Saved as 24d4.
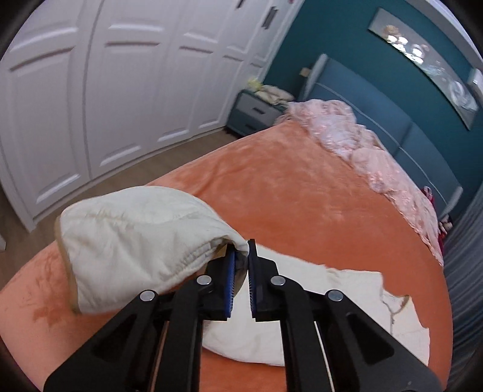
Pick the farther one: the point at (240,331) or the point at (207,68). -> The point at (207,68) is further.
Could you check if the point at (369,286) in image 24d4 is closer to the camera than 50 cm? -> Yes
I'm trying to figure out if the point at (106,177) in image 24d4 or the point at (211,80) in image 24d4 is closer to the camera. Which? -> That would be the point at (106,177) in image 24d4.
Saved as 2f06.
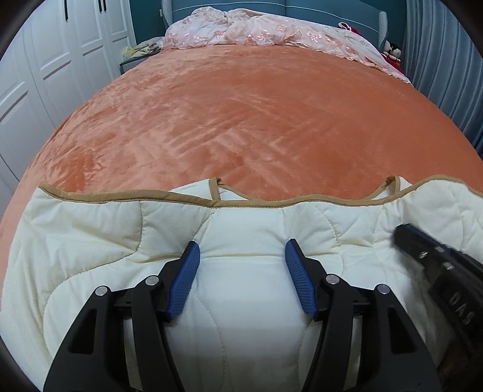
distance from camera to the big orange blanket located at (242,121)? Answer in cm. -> Its depth is about 23.0 cm.
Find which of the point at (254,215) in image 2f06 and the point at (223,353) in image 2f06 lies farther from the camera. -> The point at (254,215) in image 2f06 is the farther one.
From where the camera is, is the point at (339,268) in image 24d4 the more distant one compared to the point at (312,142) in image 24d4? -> No
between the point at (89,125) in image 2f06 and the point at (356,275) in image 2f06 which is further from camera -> Farther: the point at (89,125) in image 2f06
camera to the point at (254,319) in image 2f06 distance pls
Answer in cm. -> Close to 7.8 cm.
